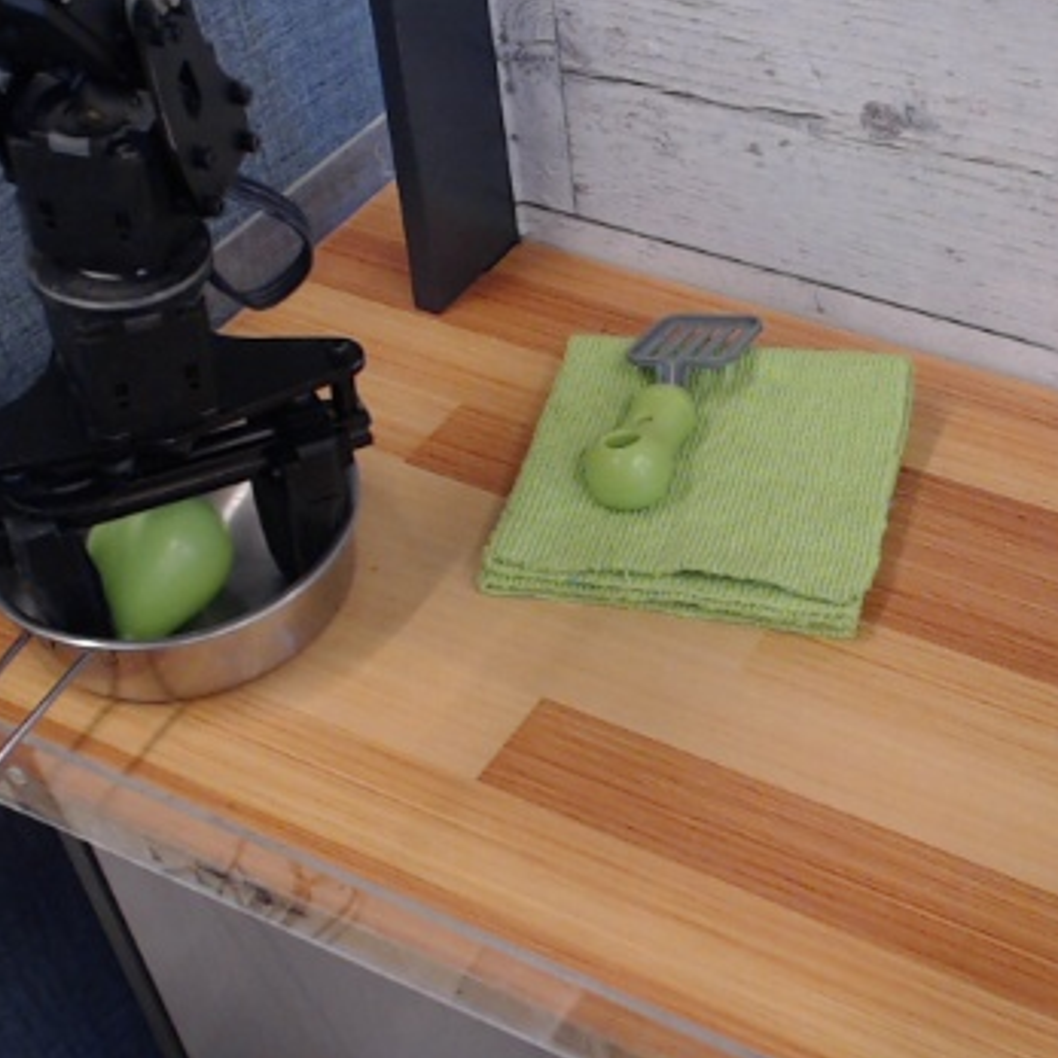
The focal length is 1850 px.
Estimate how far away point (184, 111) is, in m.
0.377
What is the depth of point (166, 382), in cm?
42.6
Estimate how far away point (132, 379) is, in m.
0.420
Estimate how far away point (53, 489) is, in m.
0.444
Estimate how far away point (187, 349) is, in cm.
42.2
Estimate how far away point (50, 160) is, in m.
0.380
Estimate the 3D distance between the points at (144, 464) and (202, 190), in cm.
8.6
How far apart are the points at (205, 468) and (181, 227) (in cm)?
7.1
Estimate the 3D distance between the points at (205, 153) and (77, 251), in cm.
3.5
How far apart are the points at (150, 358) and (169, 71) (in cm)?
7.5
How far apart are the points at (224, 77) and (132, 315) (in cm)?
5.5
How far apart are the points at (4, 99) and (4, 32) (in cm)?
5.2
